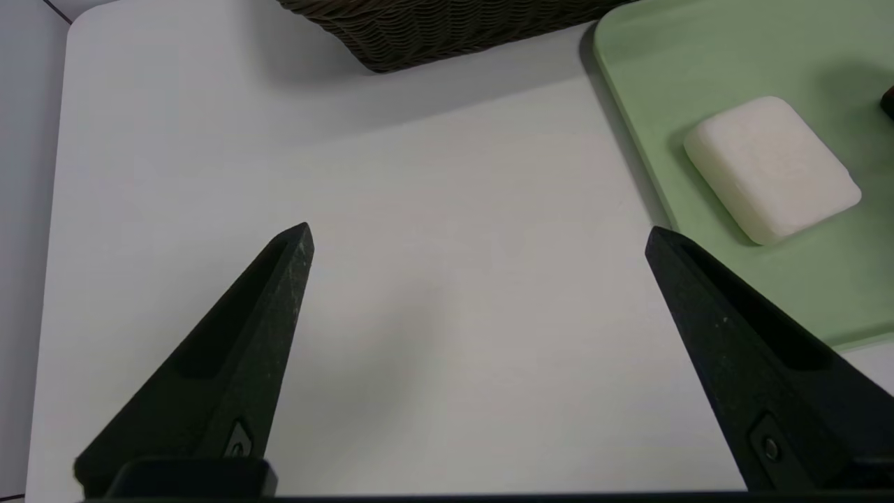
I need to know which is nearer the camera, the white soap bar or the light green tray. The white soap bar is closer to the camera.
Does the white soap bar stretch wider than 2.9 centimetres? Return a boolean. True
